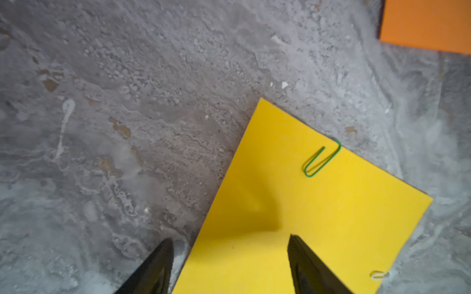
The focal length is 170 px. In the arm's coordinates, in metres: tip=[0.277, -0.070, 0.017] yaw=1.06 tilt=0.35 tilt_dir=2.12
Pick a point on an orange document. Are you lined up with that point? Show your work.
Orange document: at (422, 23)
Going straight down, the gripper lands at: (230, 238)
Error right in the picture ~ 0.111 m
Error up in the picture ~ 0.116 m
Picture right, in the arm's axes = (cos(yaw), sin(yaw)) = (cos(1.06), sin(1.06)) = (0.489, 0.872)
Picture up, in the arm's axes = (-sin(yaw), cos(yaw)) = (-0.872, 0.489)
Move = error right * picture right + error up * picture up = 0.111 * (0.489, 0.872) + 0.116 * (-0.872, 0.489) = (-0.047, 0.154) m
New position = tip + move = (0.277, -0.070) + (-0.047, 0.154) = (0.230, 0.084) m
Distance to move = sqrt((-0.047)**2 + 0.154**2) = 0.161 m
Lined up (within 0.02 m)? 0.161 >= 0.02, so no
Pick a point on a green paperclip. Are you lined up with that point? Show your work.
Green paperclip: at (309, 176)
Going straight down, the gripper lands at: (230, 238)
Error right in the picture ~ 0.049 m
Error up in the picture ~ 0.035 m
Picture right, in the arm's axes = (cos(yaw), sin(yaw)) = (cos(1.06), sin(1.06)) = (0.489, 0.872)
Picture up, in the arm's axes = (-sin(yaw), cos(yaw)) = (-0.872, 0.489)
Move = error right * picture right + error up * picture up = 0.049 * (0.489, 0.872) + 0.035 * (-0.872, 0.489) = (-0.007, 0.060) m
New position = tip + move = (0.277, -0.070) + (-0.007, 0.060) = (0.270, -0.010) m
Distance to move = sqrt((-0.007)**2 + 0.060**2) = 0.060 m
Lined up (within 0.02 m)? 0.060 >= 0.02, so no
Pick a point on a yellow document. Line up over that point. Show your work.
Yellow document: at (354, 211)
Going straight down, the gripper lands at: (230, 238)
Error right in the picture ~ 0.083 m
Error up in the picture ~ 0.009 m
Picture right, in the arm's axes = (cos(yaw), sin(yaw)) = (cos(1.06), sin(1.06)) = (0.489, 0.872)
Picture up, in the arm's axes = (-sin(yaw), cos(yaw)) = (-0.872, 0.489)
Move = error right * picture right + error up * picture up = 0.083 * (0.489, 0.872) + 0.009 * (-0.872, 0.489) = (0.033, 0.077) m
New position = tip + move = (0.277, -0.070) + (0.033, 0.077) = (0.310, 0.007) m
Distance to move = sqrt(0.033**2 + 0.077**2) = 0.084 m
Already lined up (within 0.02 m)? 0.084 >= 0.02, so no
